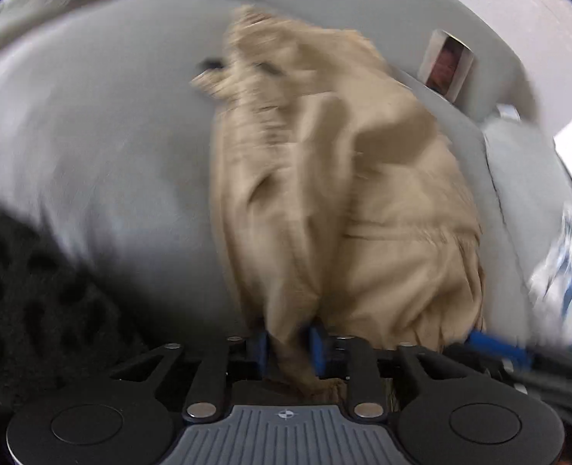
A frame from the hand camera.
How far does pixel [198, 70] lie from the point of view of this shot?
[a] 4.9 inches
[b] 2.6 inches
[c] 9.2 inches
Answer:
[c] 9.2 inches
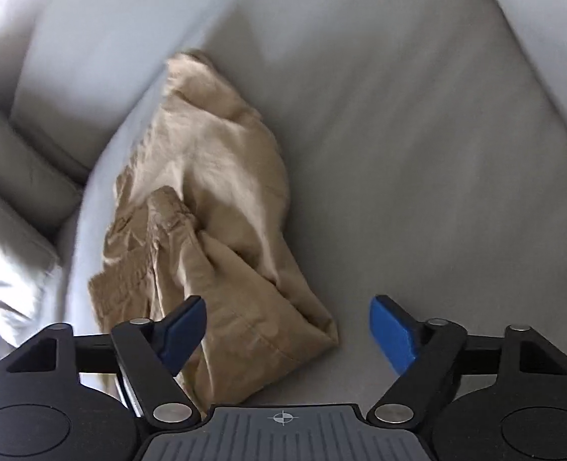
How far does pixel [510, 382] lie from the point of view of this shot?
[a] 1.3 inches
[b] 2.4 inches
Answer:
[b] 2.4 inches
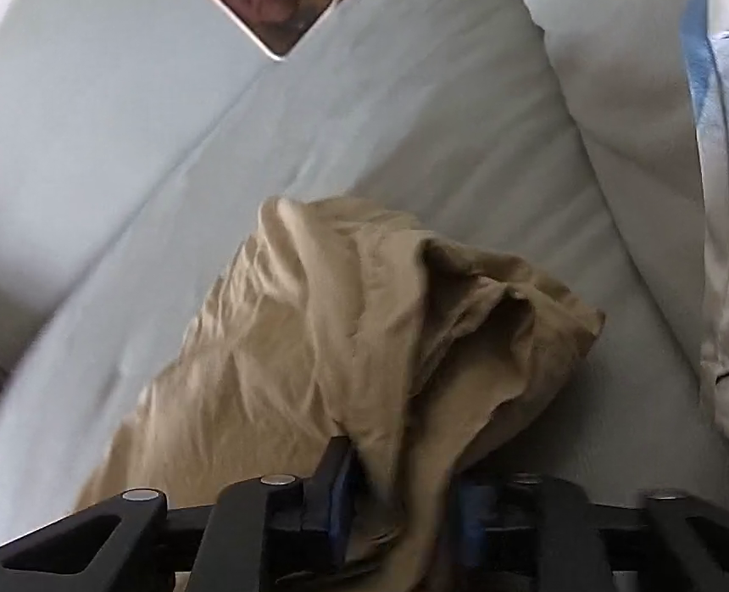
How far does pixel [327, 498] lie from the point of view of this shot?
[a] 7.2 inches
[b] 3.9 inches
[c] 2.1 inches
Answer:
[b] 3.9 inches
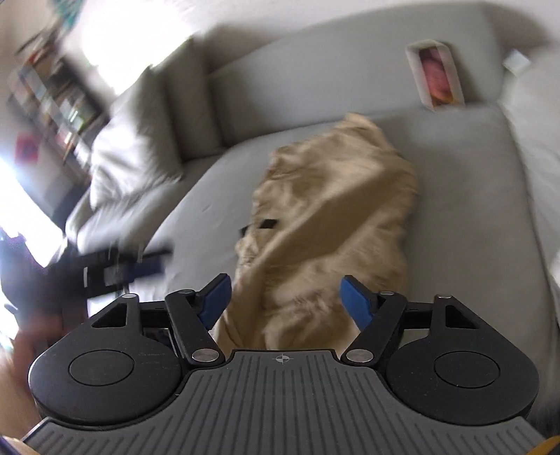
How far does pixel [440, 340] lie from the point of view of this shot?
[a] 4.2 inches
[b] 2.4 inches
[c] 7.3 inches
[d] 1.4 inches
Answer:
[b] 2.4 inches
